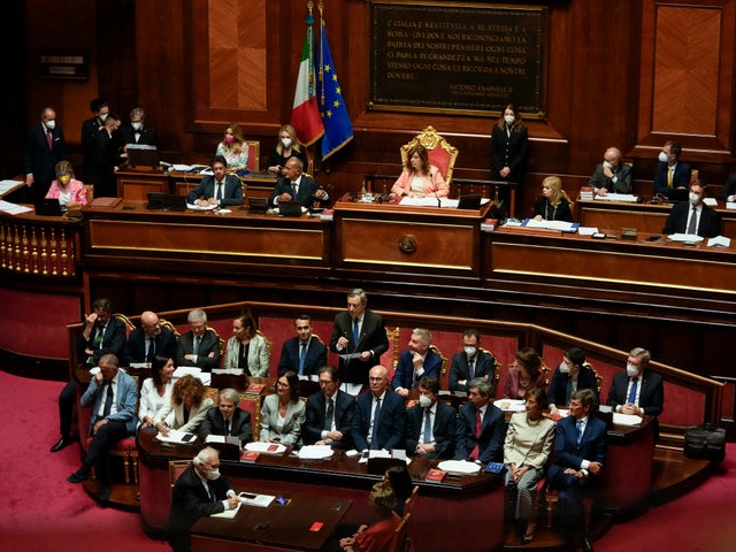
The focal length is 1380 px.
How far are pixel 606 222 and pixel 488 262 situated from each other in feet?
5.85

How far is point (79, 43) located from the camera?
15456 mm

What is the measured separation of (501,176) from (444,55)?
1.43 meters

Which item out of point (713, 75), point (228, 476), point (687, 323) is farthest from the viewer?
point (713, 75)

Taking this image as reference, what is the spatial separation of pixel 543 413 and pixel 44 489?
142 inches

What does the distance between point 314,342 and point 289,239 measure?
129 centimetres

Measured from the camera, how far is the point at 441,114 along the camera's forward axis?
1388cm

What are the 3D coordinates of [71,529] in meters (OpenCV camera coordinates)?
(-1.97, 1.68, 9.19)

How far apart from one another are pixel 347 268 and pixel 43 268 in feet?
8.73

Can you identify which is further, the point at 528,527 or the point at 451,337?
the point at 451,337

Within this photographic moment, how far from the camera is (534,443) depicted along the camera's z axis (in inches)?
361

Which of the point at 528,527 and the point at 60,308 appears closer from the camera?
the point at 528,527

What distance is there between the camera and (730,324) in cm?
1042

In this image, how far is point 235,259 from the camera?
1163 cm

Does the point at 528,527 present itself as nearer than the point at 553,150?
Yes

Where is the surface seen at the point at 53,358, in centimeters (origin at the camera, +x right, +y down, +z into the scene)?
(-271, 71, 1193)

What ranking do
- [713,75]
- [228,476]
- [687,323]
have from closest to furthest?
[228,476] < [687,323] < [713,75]

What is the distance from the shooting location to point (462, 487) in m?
8.55

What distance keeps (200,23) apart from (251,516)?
7.25 meters

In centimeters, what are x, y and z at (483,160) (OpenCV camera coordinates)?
(114, -114, 1369)

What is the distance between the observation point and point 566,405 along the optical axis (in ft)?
32.6

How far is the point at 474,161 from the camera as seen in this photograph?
45.0 feet

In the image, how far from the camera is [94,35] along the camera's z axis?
50.6 ft
